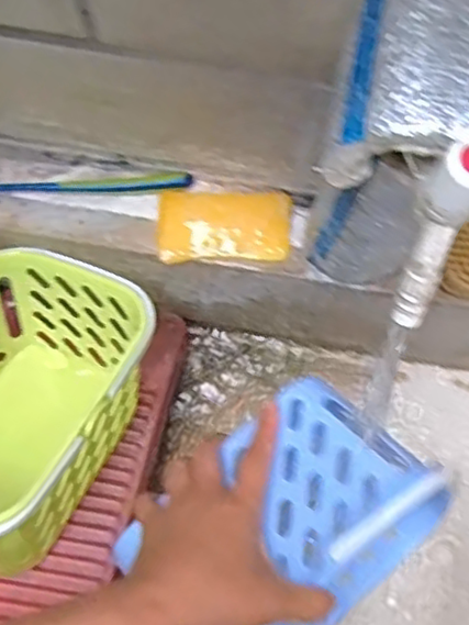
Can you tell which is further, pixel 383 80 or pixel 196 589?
pixel 196 589

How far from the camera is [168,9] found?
15.75 inches

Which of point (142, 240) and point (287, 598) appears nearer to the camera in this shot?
point (287, 598)

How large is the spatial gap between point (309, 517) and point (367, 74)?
27.3cm

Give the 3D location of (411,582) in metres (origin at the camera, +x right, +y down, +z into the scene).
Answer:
(0.171, 0.262, 0.674)

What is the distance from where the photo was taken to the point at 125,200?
58.9cm

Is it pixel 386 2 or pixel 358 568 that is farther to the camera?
pixel 358 568

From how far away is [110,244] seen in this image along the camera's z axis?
0.587m

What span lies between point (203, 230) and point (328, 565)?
0.900ft

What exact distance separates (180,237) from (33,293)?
0.500 ft

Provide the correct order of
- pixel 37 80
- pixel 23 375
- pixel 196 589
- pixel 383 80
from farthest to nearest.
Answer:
pixel 23 375 → pixel 37 80 → pixel 196 589 → pixel 383 80

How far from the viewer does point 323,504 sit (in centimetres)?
45.6

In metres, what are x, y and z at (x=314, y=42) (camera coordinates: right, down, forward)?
(0.045, -0.150, 0.402)

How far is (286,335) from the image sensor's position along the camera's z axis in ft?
2.445

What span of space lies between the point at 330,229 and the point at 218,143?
11.5cm

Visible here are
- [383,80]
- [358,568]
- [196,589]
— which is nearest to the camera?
[383,80]

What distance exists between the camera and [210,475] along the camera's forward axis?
454mm

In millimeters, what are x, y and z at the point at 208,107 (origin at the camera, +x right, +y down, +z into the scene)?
(-18, -141, 497)

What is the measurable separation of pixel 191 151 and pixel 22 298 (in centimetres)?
20.9

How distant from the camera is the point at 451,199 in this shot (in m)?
0.309

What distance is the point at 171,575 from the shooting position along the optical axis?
0.385m

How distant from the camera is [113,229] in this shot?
23.11 inches

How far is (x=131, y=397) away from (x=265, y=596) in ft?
0.799
